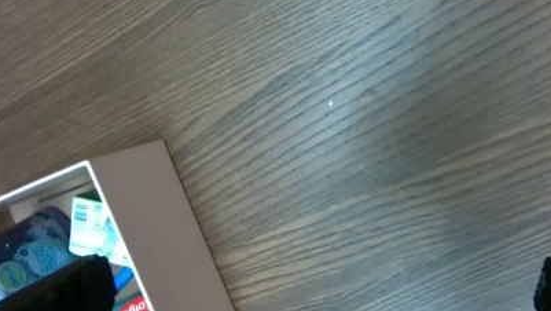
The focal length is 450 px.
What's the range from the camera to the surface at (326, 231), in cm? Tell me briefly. Approximately 38.8 cm.
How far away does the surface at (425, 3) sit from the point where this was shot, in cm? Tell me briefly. 33.2 cm or so.
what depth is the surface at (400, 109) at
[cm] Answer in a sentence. The depth is 35.2 cm.
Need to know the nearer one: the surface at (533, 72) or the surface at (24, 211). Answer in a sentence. The surface at (533, 72) sits closer.
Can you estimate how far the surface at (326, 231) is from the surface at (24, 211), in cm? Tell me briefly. Roughly 30.2 cm.
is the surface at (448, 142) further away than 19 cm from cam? yes
